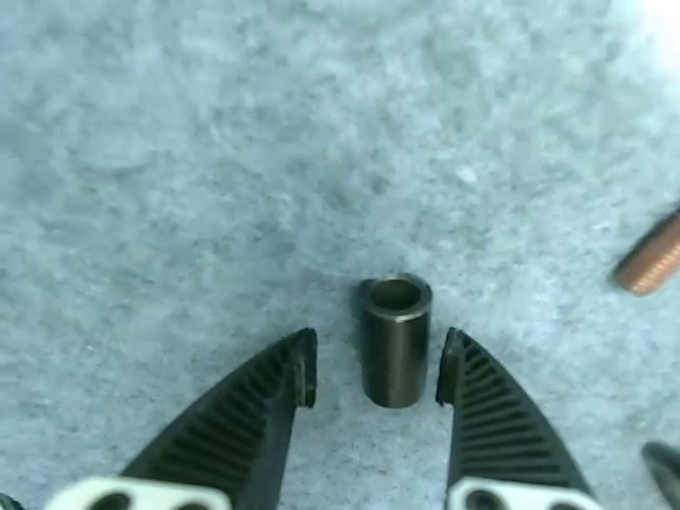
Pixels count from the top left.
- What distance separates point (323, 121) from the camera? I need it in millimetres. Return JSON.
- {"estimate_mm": 96}
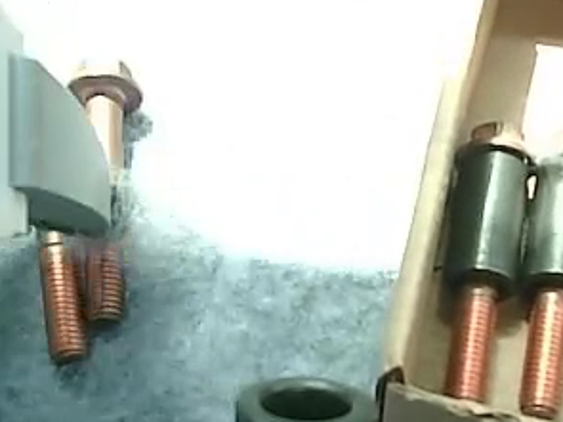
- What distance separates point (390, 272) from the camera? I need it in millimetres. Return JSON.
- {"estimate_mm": 218}
